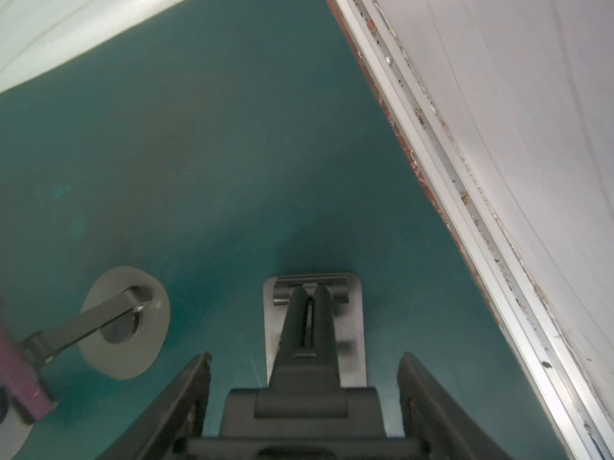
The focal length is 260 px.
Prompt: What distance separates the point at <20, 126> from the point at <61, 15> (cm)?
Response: 11

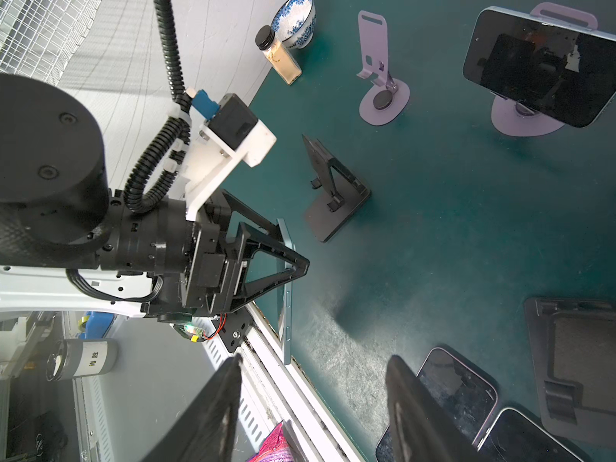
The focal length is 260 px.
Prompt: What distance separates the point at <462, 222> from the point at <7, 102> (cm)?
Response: 39

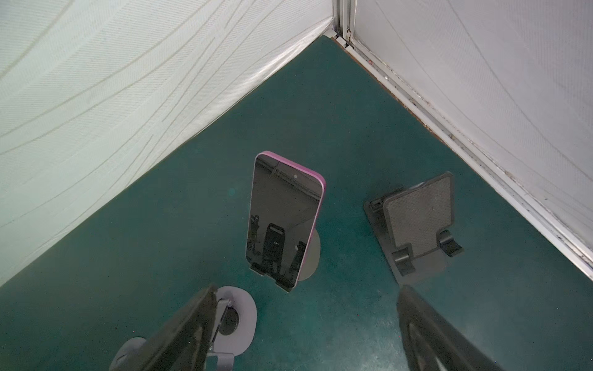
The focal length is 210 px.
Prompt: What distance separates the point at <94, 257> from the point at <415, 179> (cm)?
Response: 56

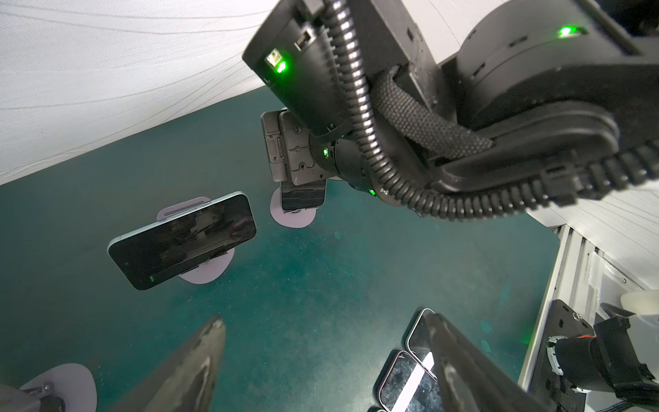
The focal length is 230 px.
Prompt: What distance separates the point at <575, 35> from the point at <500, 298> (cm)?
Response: 45

